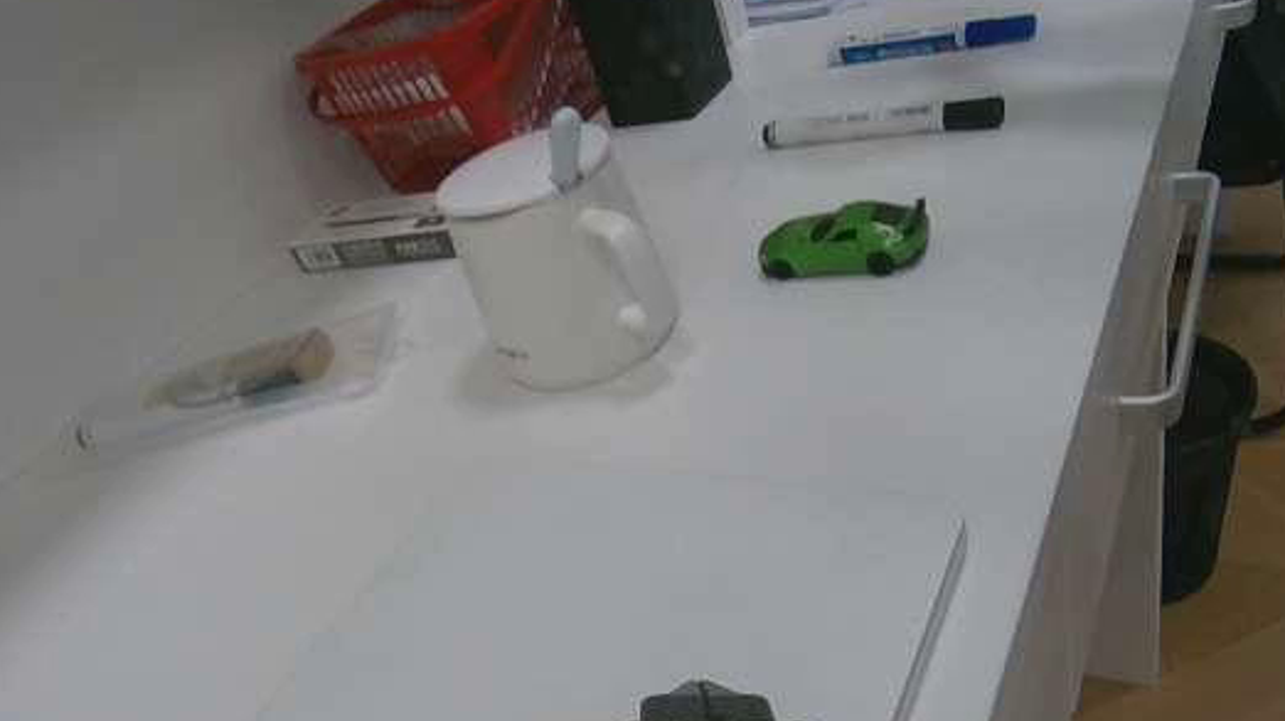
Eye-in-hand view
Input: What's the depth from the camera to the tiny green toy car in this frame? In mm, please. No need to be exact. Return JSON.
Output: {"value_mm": 445}
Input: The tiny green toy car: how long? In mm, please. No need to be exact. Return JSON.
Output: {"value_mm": 80}
